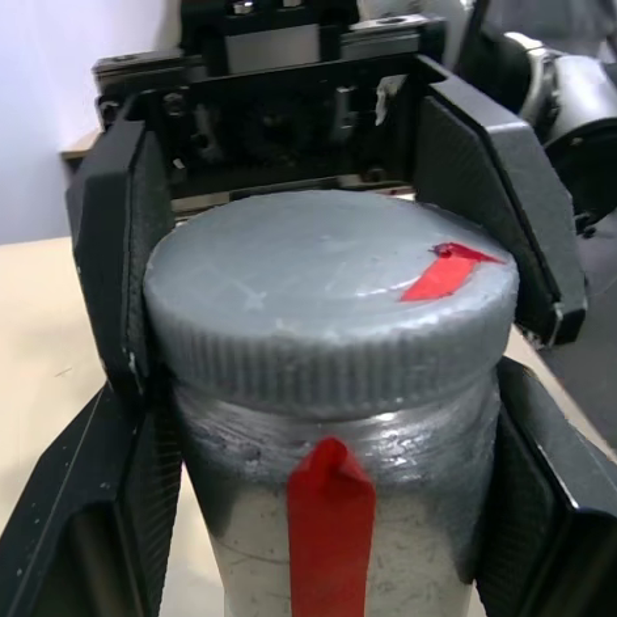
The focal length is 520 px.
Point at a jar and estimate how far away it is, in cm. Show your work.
Position in the image: (329, 549)
Endpoints: (177, 410), (498, 410)
Apparent size = 498 - 177 = 321 px
Actual size ≈ 4.1 cm
Depth = focal length × actual size / apparent size = 520 × 4.1 / 321 = 6.6 cm
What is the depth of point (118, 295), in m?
0.065
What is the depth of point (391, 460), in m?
0.058
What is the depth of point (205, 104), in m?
0.115
